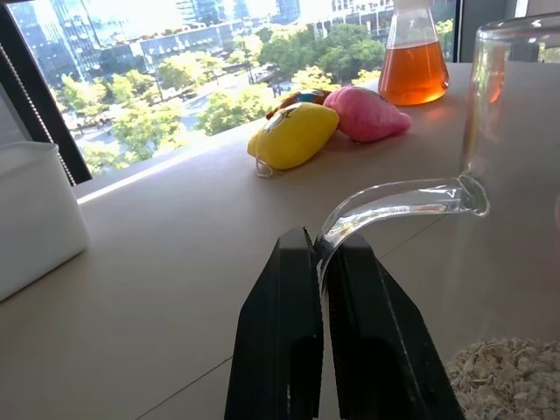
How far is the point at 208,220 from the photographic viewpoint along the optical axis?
1.044ft

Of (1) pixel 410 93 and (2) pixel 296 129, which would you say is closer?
(2) pixel 296 129

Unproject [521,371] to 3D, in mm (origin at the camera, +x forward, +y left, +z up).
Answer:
(136, -95, -65)

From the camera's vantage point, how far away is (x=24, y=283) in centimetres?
26.4

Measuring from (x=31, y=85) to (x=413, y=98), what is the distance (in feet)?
2.103

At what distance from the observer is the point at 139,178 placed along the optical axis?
0.456 metres

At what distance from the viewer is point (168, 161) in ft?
1.610

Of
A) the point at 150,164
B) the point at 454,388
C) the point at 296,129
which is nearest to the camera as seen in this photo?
the point at 454,388

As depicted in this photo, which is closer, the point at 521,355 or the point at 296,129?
the point at 521,355

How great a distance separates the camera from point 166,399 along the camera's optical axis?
163 mm

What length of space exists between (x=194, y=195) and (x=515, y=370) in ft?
1.026

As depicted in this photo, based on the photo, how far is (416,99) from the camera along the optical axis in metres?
0.500

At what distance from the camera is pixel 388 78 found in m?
0.513

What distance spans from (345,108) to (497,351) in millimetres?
313

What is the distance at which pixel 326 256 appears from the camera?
0.081 meters

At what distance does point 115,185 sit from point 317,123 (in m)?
0.279

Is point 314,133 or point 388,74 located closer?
point 314,133

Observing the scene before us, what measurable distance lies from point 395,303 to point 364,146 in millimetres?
362

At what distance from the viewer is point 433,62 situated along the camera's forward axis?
486 millimetres

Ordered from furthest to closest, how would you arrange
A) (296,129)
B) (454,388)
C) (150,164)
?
1. (150,164)
2. (296,129)
3. (454,388)

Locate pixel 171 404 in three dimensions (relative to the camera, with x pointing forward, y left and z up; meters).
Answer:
(0.160, 0.054, -0.093)

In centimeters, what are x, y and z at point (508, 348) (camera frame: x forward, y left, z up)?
(14.6, -9.7, -6.0)

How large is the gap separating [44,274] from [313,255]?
29.2cm
